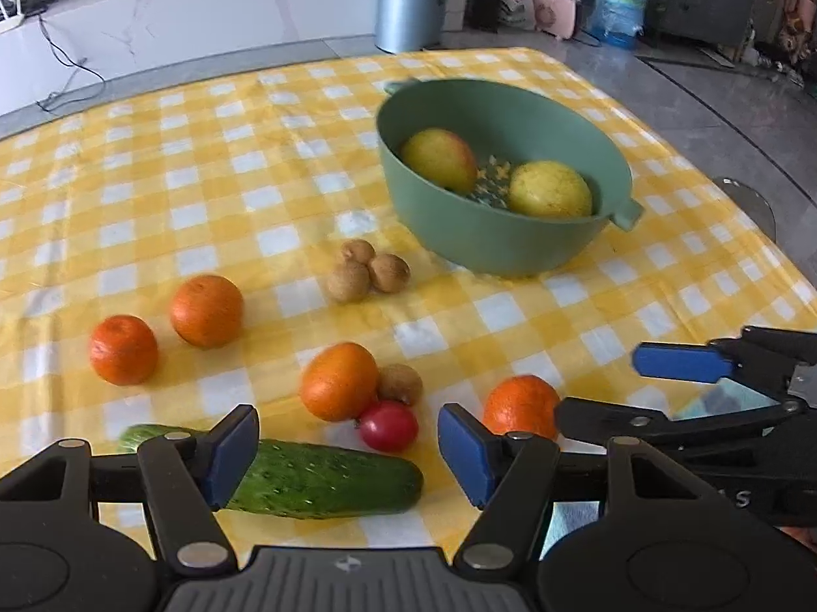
Operator: After rotating the photo 90 degrees counterclockwise, is the tomato seen at [386, 426] lower or higher than the orange seen at [208, 303]?
Robot: higher
Operator: Suppose the orange seen at [208, 303] gets flicked horizontally so it crosses the whole picture before leaving. Does it go right or left?
Robot: right
